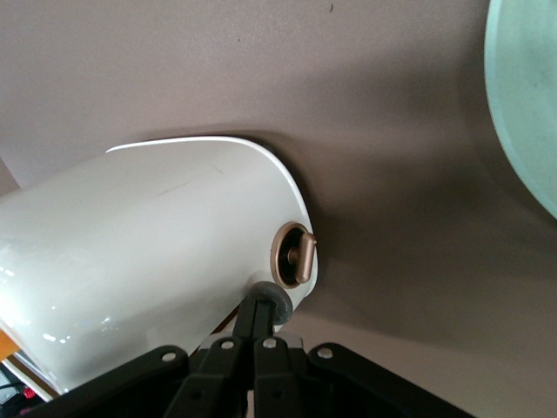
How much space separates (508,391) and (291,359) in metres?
0.191

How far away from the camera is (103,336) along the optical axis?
0.405ft

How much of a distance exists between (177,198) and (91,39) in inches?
8.05

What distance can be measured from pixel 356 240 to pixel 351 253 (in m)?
0.013

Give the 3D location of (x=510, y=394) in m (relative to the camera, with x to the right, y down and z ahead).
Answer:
(0.148, 0.120, 0.216)

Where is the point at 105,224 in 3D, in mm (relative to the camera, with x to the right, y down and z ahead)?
(-75, 6, 141)

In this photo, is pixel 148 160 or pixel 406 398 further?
pixel 148 160

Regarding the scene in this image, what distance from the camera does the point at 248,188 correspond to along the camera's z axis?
0.186 m

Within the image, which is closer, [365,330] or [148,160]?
[148,160]

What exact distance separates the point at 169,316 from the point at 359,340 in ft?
0.592

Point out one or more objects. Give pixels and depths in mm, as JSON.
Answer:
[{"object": "grey toaster button", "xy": [283, 308], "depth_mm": 160}, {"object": "copper-coloured dial", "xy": [291, 253], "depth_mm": 196}]

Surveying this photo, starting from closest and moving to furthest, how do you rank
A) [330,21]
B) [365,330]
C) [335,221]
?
[330,21], [335,221], [365,330]

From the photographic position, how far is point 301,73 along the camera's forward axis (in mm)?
191

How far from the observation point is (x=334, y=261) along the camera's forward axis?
244 mm

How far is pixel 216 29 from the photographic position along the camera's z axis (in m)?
0.207

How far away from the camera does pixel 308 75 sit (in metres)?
0.189

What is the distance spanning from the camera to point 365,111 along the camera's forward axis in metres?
0.181

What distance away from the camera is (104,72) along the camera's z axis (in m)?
0.285
